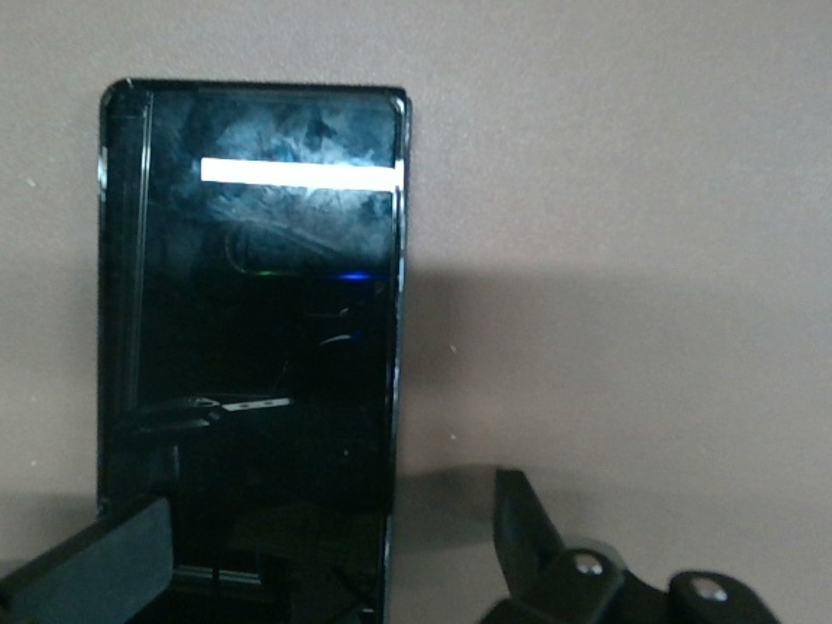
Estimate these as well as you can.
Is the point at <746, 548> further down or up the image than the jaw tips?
down

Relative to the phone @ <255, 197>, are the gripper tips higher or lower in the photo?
lower

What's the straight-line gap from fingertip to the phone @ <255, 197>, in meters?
0.088

